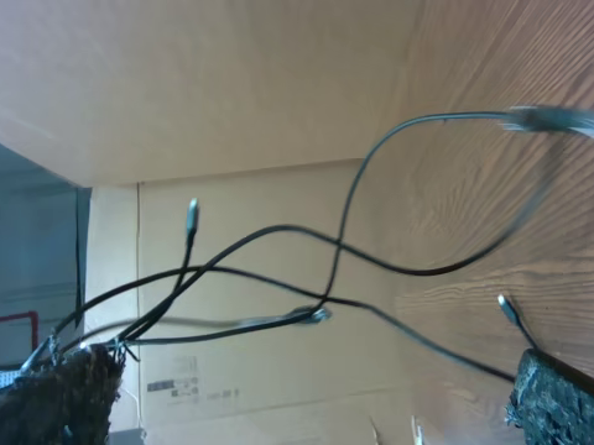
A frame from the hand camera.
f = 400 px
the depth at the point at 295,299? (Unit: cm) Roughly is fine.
About 110 centimetres
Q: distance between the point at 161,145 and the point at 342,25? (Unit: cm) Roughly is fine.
About 49 centimetres
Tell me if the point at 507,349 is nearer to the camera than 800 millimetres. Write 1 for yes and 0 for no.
1
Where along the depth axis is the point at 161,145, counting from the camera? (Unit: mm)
About 888 millimetres
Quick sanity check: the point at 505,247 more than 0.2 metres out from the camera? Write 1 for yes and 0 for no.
1
